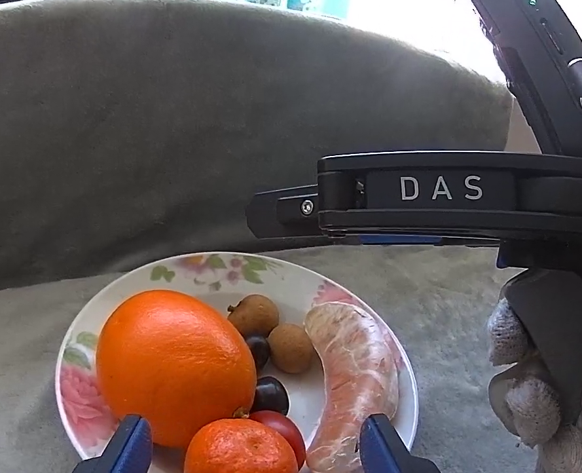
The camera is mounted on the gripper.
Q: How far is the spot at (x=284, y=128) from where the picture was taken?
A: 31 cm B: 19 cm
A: A
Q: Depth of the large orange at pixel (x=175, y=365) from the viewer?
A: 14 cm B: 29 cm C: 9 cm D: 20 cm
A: A
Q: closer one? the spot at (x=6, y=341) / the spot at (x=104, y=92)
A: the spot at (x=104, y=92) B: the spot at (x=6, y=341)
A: B
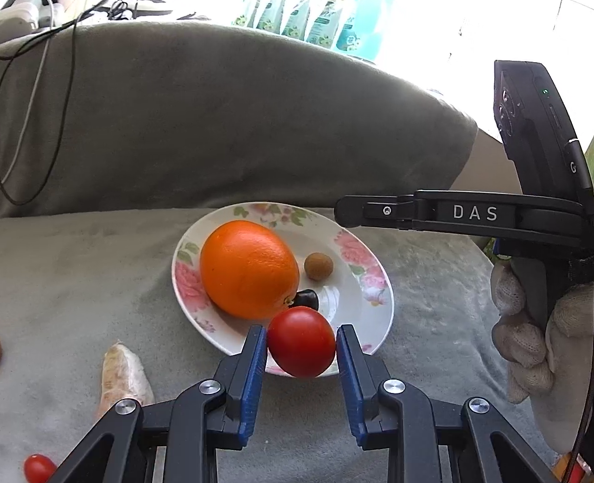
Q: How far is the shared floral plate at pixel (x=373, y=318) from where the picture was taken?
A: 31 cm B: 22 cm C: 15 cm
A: B
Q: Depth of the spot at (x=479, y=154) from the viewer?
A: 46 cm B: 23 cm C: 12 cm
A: A
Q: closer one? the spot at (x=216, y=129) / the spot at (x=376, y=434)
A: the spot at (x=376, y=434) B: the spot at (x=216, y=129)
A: A
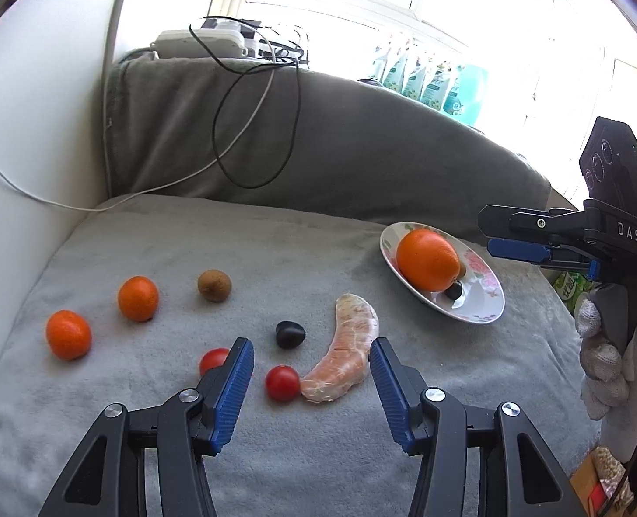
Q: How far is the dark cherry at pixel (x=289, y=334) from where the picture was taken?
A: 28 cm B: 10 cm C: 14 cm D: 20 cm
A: D
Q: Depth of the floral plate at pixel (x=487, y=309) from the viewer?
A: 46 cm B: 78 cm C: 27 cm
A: C
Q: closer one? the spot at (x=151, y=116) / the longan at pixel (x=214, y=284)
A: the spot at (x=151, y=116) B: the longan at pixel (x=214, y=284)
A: B
